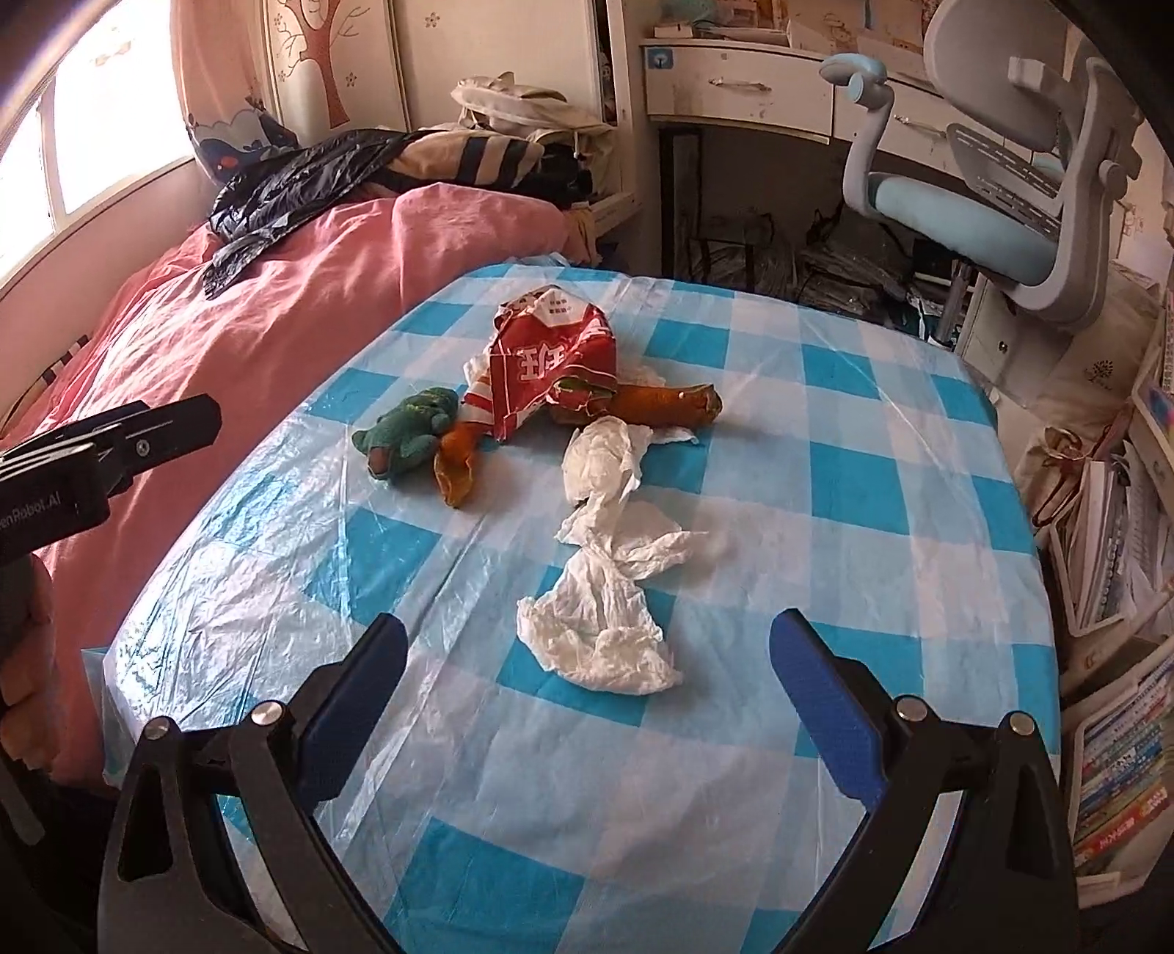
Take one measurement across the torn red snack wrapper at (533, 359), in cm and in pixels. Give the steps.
Actual size ~ 8.6 cm
Endpoints: (473, 382), (610, 330)
Size in pixels = sqrt((610 - 473)**2 + (382 - 330)**2) = 147 px
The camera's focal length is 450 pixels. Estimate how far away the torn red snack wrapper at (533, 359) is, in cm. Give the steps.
Depth = focal length * actual size / size in pixels = 450 * 8.6 / 147 = 26.3 cm
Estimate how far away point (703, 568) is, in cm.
18.5
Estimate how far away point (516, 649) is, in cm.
16.5
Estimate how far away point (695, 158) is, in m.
1.147
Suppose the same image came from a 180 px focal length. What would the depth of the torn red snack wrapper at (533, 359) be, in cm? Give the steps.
Depth = focal length * actual size / size in pixels = 180 * 8.6 / 147 = 10.5 cm
